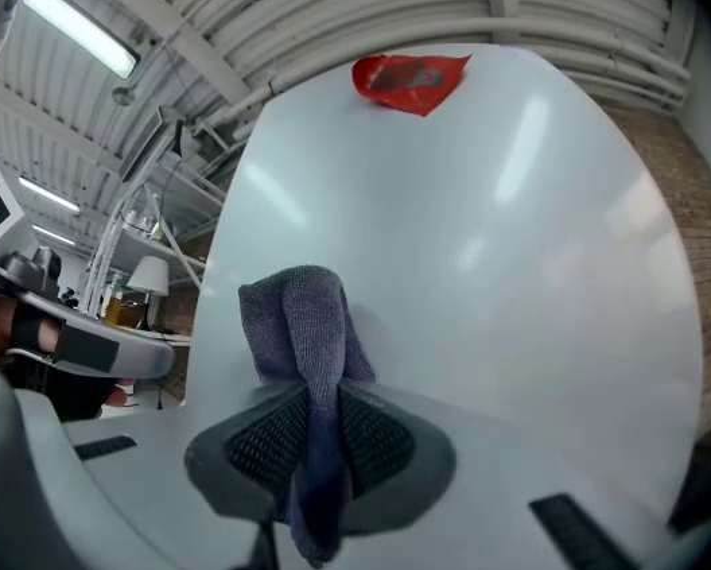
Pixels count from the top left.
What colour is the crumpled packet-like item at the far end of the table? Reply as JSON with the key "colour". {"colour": "red"}
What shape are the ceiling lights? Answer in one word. Rectangular
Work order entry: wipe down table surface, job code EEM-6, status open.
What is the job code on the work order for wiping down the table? Job code EEM-6
whats closer to the camera pixel 486,375 or pixel 373,422 pixel 373,422
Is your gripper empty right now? No, a piece of fabric is held between the gripper's fingers.
Could you check if the cloth seen at 306,334 is closer to the camera than 220 millimeters? Yes.
